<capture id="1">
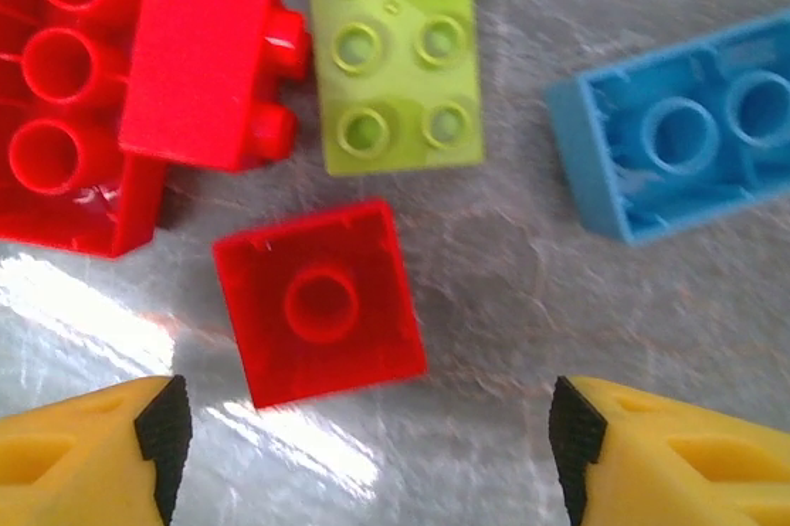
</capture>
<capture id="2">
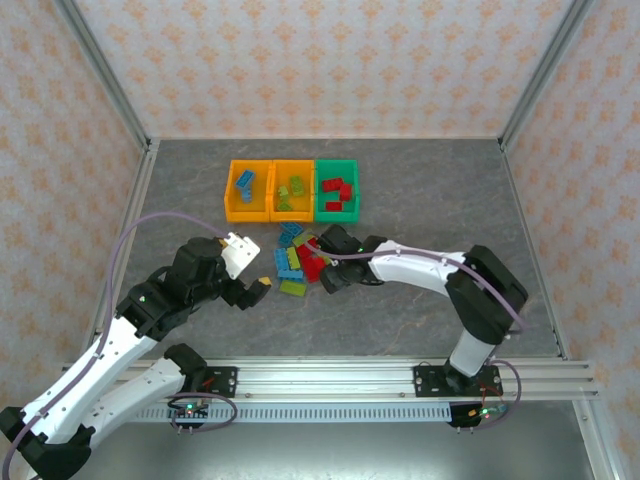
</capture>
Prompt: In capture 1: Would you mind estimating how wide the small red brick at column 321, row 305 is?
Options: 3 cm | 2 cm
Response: 3 cm

